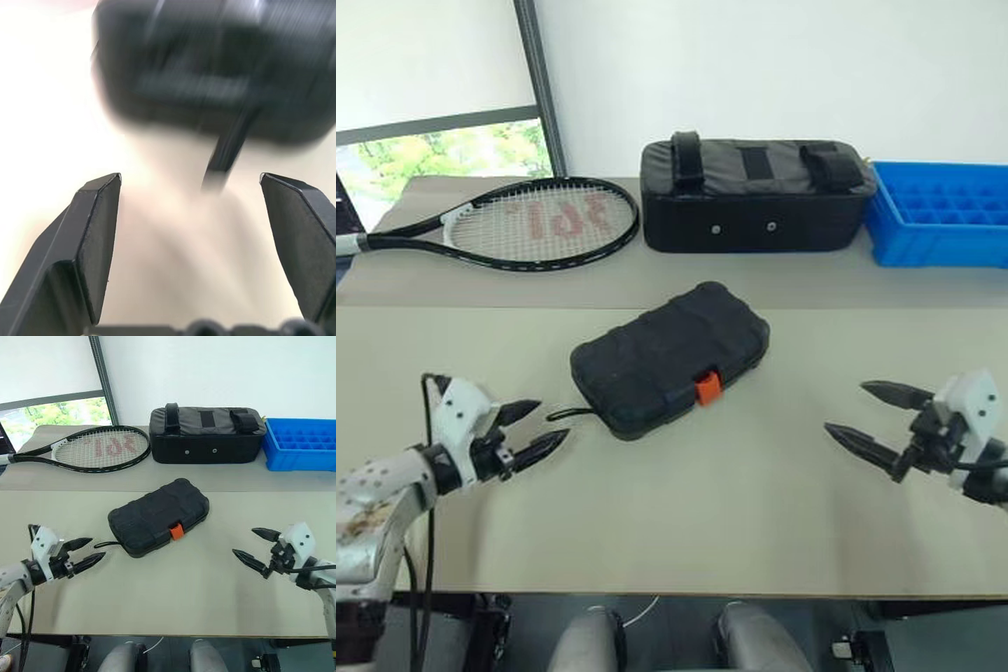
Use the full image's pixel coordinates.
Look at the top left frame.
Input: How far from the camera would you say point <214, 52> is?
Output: approximately 11.5 centimetres
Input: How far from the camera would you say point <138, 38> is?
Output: approximately 11.8 centimetres
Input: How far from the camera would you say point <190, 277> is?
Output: approximately 10.0 centimetres
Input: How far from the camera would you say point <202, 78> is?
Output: approximately 12.1 centimetres
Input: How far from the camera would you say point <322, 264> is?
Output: approximately 6.4 centimetres
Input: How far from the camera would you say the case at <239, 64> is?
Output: approximately 11.6 centimetres
